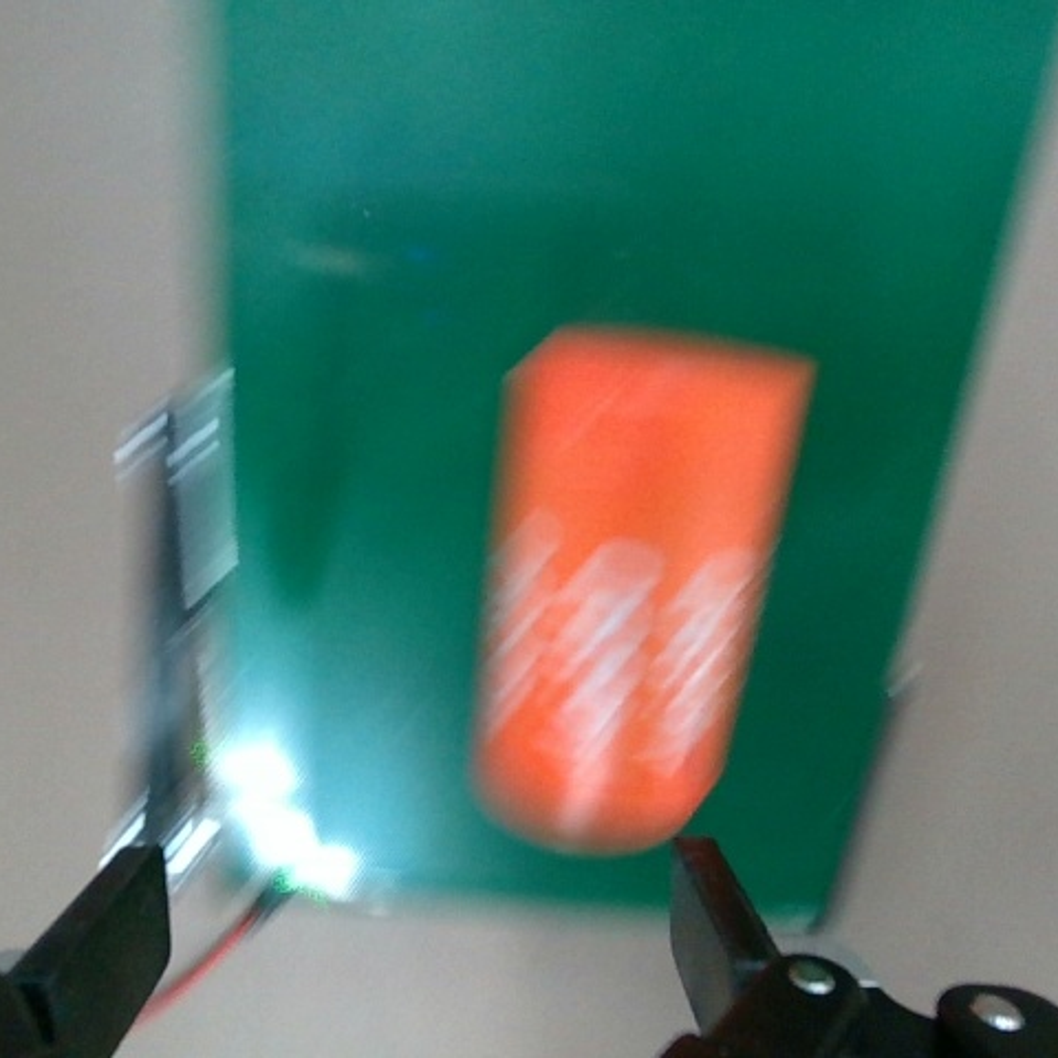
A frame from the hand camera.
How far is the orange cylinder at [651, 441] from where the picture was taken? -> approx. 155 mm
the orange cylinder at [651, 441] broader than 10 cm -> no
